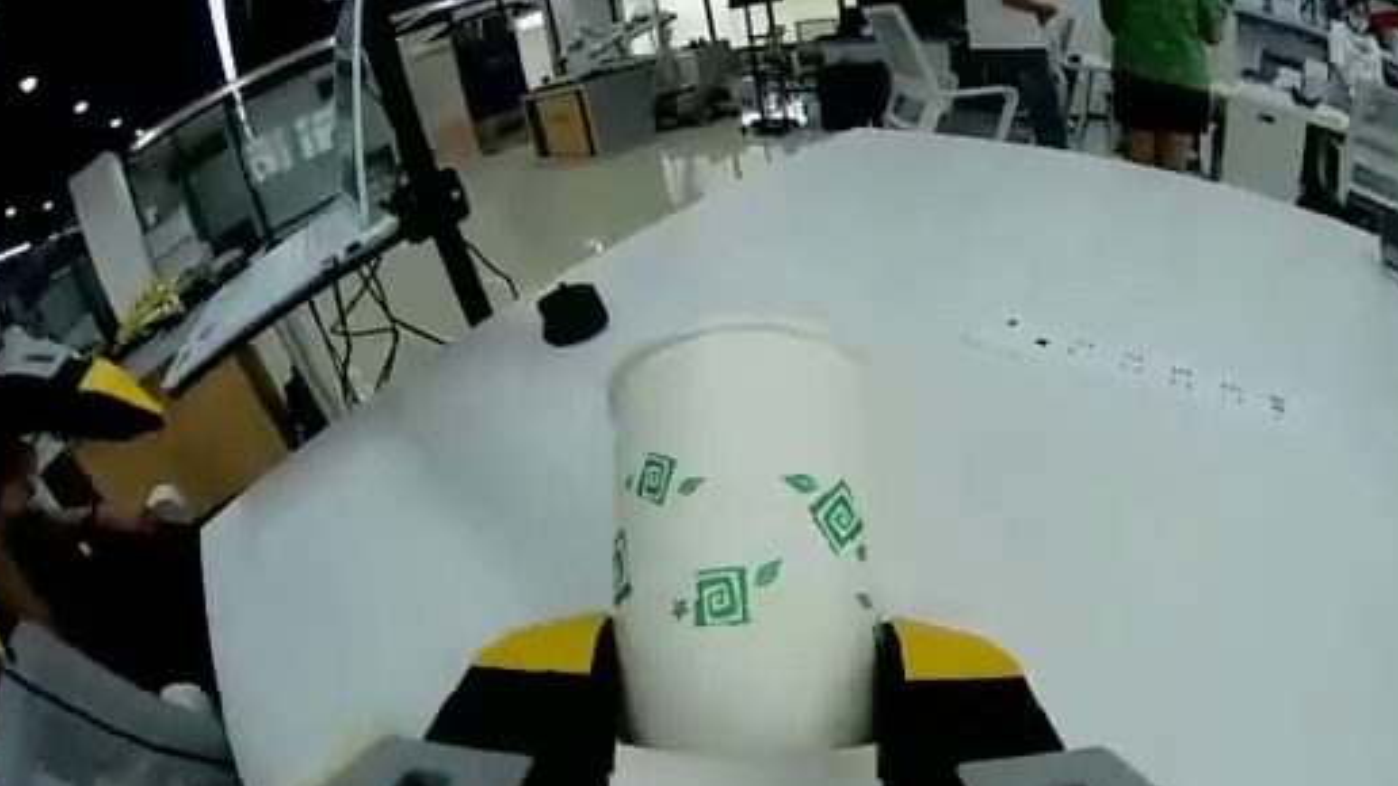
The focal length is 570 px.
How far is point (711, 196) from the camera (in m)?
0.807
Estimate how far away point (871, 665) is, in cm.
9.3
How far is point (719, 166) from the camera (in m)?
3.780
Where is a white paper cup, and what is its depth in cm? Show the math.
Position in the image: (746, 435)
Endpoints: (615, 538), (867, 535)
Size in the image = √((867 - 615)² + (538 - 535)²) = 252 px
Real size ≈ 4.9 cm
Distance from the camera = focal length × real size / size in the image = 570 × 4.9 / 252 = 11.1 cm
